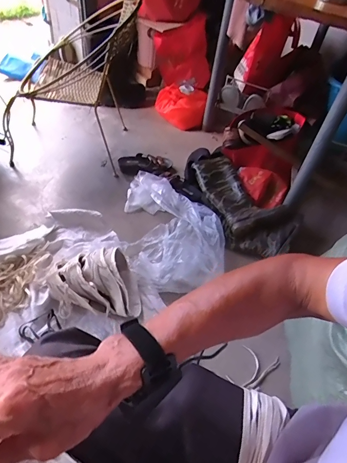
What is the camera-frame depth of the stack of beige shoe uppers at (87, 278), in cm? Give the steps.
Opposite edges: (45, 282), (137, 282)
Actual span parallel to the image plane ≈ 26.6 cm
Span in pixels = 137 − 45 = 92 px
Focal length ≈ 340 px
Depth = focal length × actual span ÷ span in pixels = 340 × 26.6 ÷ 92 = 98.3 cm
